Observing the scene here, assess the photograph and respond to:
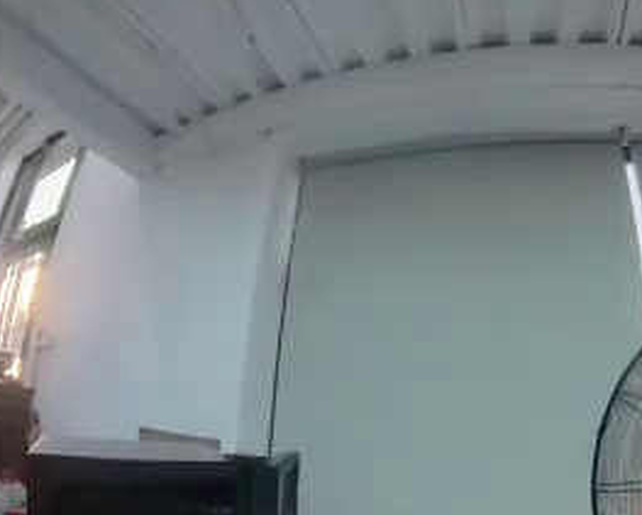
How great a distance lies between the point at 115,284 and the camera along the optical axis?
2.64 metres

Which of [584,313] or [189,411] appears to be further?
[189,411]

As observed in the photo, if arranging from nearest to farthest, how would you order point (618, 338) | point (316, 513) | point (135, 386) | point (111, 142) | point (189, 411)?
point (618, 338), point (316, 513), point (189, 411), point (135, 386), point (111, 142)

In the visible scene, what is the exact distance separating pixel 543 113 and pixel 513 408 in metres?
1.54

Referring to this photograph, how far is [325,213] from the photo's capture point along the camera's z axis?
7.420 feet

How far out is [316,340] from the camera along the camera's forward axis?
194.2 cm

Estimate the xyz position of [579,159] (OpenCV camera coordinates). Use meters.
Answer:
(1.301, -0.598, 1.703)

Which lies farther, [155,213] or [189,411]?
[155,213]

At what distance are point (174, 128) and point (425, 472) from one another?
2856mm

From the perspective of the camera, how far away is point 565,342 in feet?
4.46

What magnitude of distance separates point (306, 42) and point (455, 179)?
1.12 m

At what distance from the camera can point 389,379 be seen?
5.471 feet

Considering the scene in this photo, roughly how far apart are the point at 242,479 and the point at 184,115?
2.70 m

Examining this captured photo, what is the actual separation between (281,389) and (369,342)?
55.0cm

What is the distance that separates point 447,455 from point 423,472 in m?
0.14

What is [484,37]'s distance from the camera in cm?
183.5

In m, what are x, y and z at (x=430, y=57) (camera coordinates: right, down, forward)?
(0.548, -1.142, 2.014)

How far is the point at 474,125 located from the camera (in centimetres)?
198.9

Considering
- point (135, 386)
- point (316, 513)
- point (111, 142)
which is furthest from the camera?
point (111, 142)

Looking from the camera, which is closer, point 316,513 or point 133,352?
point 316,513

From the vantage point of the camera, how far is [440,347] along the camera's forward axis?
161.7 cm

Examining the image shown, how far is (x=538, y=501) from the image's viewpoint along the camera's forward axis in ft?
3.68

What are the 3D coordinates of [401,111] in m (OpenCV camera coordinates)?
(0.410, -0.820, 2.060)
